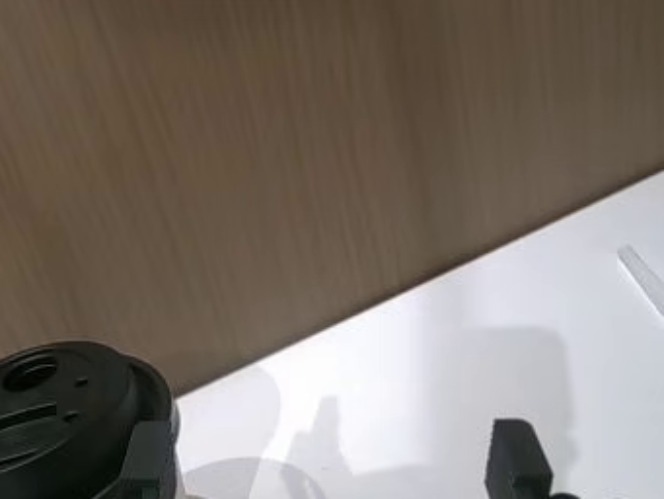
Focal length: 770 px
### distance from camera to pixel (x=376, y=96)?
Options: 83.2 centimetres | 19.6 centimetres | 40.4 centimetres | 171.5 centimetres
40.4 centimetres

### Along the viewing direction, how far away is pixel (x=388, y=291)?
Options: 45.0 centimetres | 23.4 centimetres
45.0 centimetres

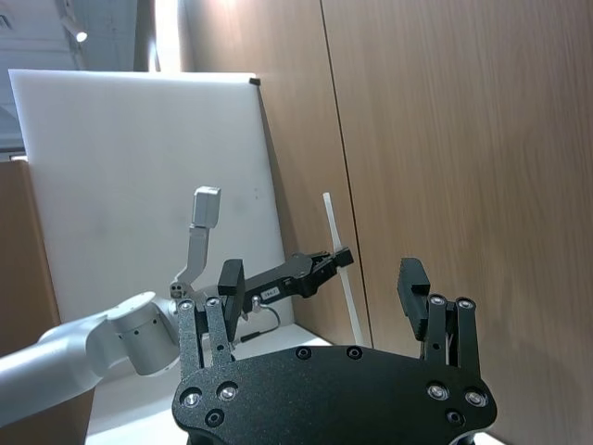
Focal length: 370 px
### distance from camera to pixel (x=127, y=196)?
Options: 87.2 centimetres | 566.1 centimetres | 162.7 centimetres | 303.5 centimetres
87.2 centimetres

### Along the viewing direction, how far away is pixel (x=12, y=138)?
Options: 35.2 centimetres | 156.4 centimetres | 74.2 centimetres | 330.0 centimetres
330.0 centimetres

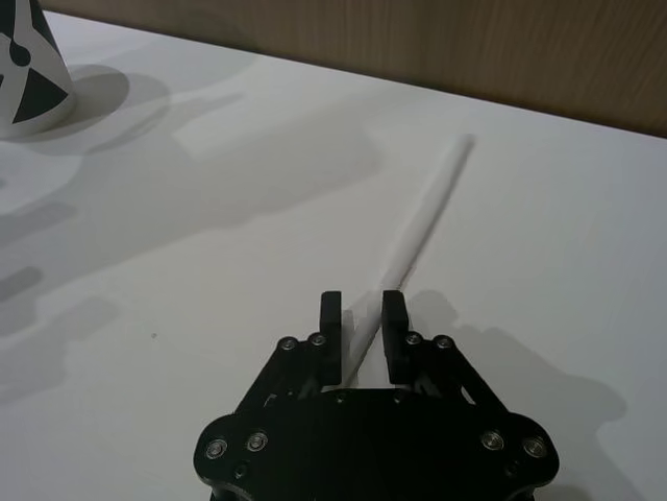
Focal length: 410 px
### distance from camera to pixel (x=279, y=238)?
Options: 11.8 centimetres | 20.4 centimetres
20.4 centimetres

### Along the viewing direction, how far away is pixel (x=223, y=43)?
Options: 32.2 centimetres | 87.9 centimetres | 145.3 centimetres | 53.2 centimetres
32.2 centimetres

